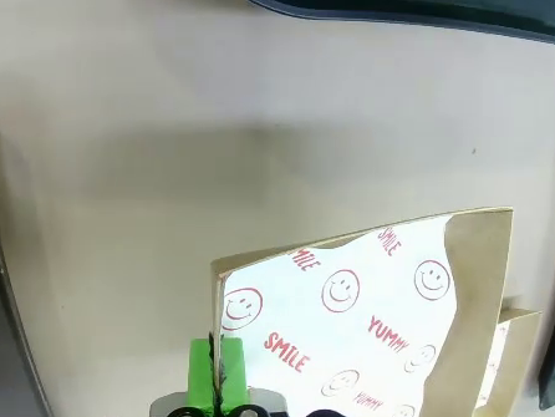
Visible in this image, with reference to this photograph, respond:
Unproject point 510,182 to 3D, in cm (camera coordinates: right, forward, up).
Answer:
(20.5, 36.1, 2.4)

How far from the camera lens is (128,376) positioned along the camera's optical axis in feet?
0.978

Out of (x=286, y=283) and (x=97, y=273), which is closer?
(x=286, y=283)

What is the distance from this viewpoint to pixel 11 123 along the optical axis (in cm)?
23.0

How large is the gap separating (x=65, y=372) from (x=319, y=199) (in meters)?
0.218

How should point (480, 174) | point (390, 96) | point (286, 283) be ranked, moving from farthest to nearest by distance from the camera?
point (480, 174)
point (390, 96)
point (286, 283)

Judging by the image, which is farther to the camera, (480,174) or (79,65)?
(480,174)

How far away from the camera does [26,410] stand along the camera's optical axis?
276 mm

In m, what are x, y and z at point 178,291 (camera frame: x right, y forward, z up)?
(-0.065, 0.292, -0.056)

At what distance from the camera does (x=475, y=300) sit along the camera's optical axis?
199 millimetres

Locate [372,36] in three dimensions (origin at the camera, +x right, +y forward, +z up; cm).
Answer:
(6.6, 28.7, 11.6)

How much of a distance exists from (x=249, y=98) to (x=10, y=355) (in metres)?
0.237

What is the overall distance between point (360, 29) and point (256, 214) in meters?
0.142

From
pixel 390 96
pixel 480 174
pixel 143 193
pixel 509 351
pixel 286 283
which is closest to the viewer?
pixel 286 283

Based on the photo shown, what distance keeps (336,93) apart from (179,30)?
0.108 metres

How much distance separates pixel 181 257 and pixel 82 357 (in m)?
0.103

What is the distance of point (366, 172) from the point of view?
0.312 meters

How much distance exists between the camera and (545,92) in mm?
351

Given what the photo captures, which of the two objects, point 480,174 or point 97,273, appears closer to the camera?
point 97,273

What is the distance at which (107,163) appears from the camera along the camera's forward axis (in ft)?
0.838

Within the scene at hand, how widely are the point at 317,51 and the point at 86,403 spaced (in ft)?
0.981

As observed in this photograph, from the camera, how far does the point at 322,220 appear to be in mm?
312

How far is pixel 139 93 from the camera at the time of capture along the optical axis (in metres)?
0.251
